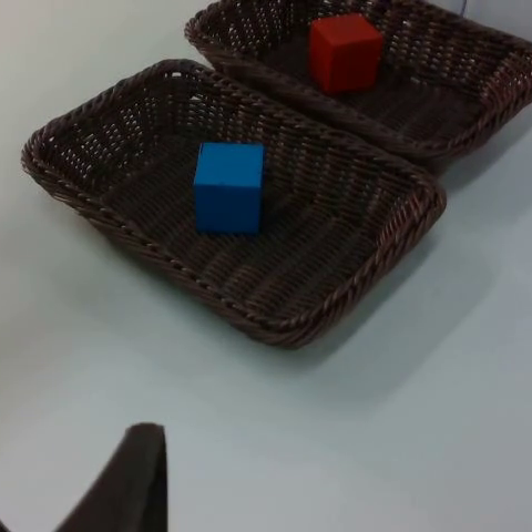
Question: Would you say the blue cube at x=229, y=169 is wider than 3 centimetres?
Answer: Yes

